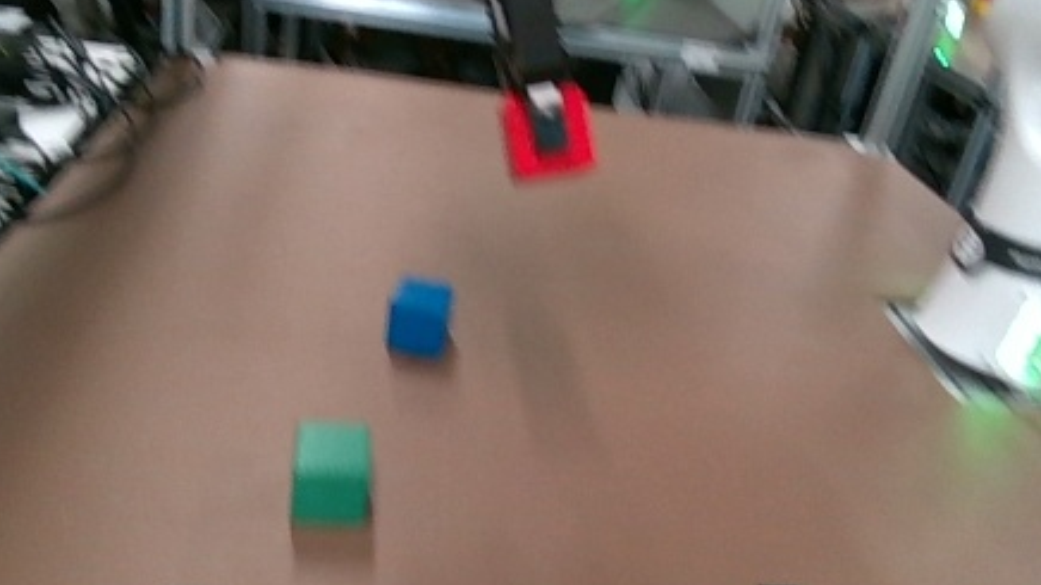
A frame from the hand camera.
Q: How wide is the blue cube, for grasping purposes (cm)? Digits only.
A: 5.4
Q: What is the depth value of the red block (cm)? Digits only.
A: 64.8
